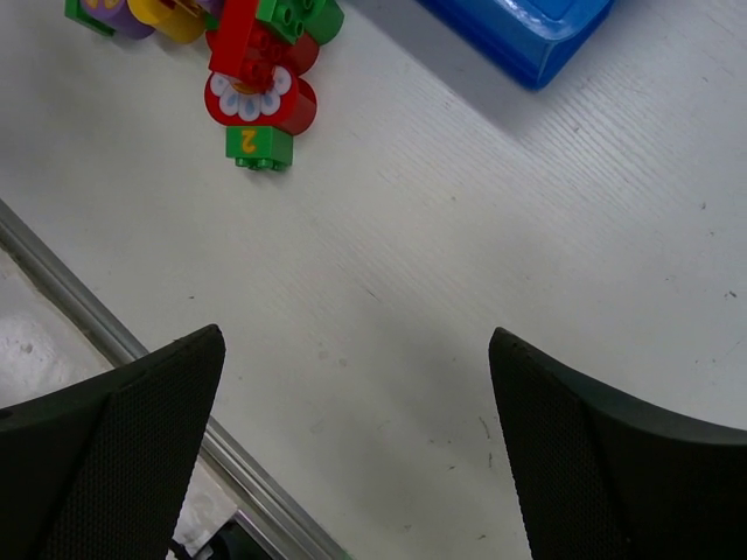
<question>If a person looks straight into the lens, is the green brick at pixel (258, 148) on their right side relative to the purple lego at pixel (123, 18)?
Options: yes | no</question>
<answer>no</answer>
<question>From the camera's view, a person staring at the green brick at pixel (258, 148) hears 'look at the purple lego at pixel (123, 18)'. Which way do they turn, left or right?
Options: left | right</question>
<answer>left</answer>
